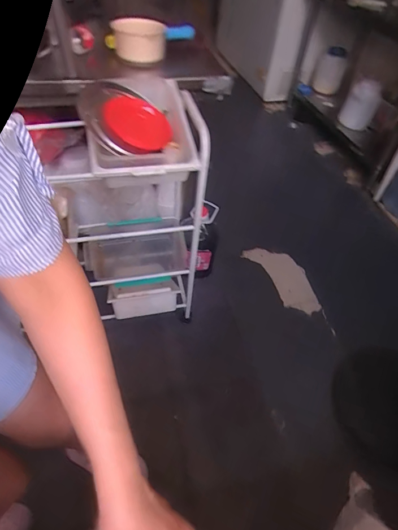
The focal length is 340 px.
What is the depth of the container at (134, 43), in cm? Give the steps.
Opposite edges: (110, 26), (166, 26)
True span: about 14.6 cm
Span in pixels = 166 - 110 = 56 px
Distance from the camera = focal length * true span / span in pixels = 340 * 14.6 / 56 = 88.6 cm
